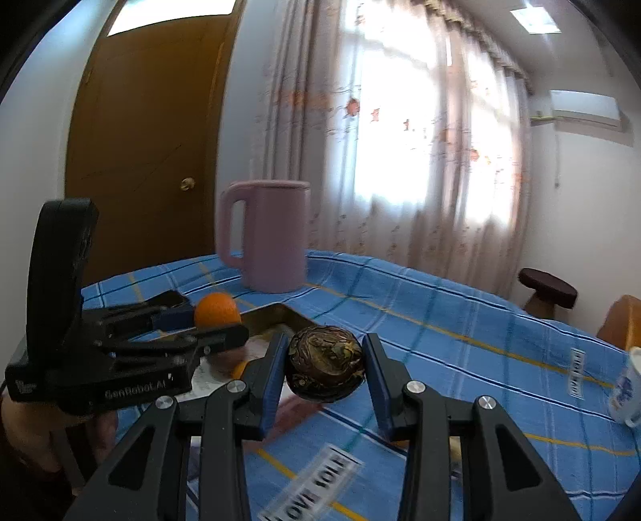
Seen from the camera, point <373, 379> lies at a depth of 0.090 meters.
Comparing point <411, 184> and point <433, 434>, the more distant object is point <411, 184>.
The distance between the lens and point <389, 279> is 0.462 meters.
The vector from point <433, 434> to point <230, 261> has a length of 0.450 meters.
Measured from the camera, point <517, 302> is 1.845 meters away.
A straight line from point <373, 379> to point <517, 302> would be 2.580 meters long.
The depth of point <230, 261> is 0.446 meters.
